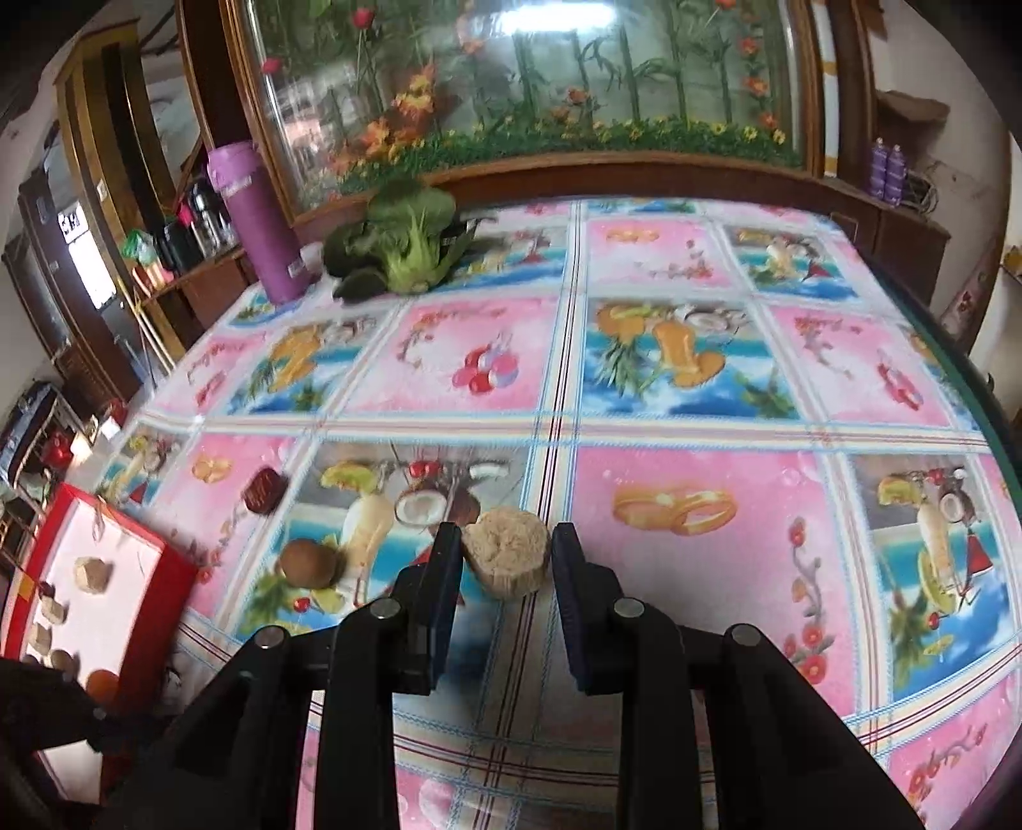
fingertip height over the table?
2.3 cm.

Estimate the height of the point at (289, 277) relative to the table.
2.5 cm.

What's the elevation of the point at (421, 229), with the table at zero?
5.5 cm.

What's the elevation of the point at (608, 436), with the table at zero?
0.0 cm.

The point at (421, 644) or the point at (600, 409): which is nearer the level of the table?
The point at (600, 409).

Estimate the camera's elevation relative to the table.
14.1 cm.

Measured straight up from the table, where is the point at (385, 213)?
7.8 cm.

